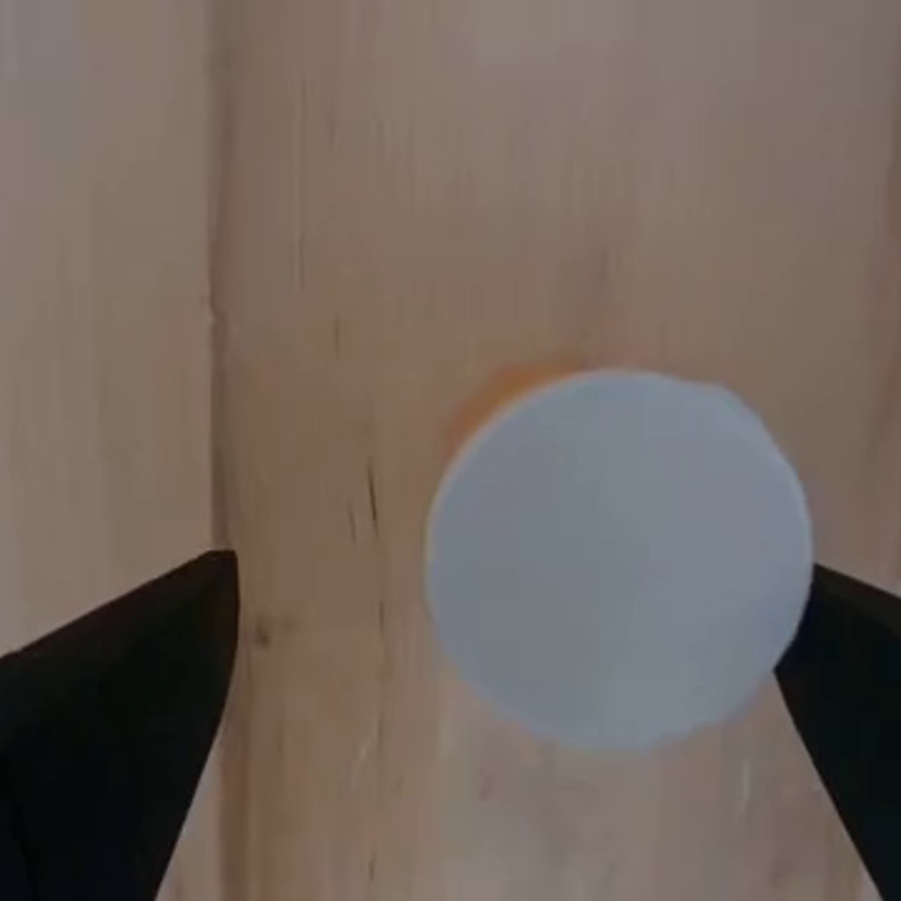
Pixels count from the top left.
* **the upright orange medicine bottle at <621, 556> observed depth:** 94 mm
* **grip width for the upright orange medicine bottle at <621, 556>:** 45 mm
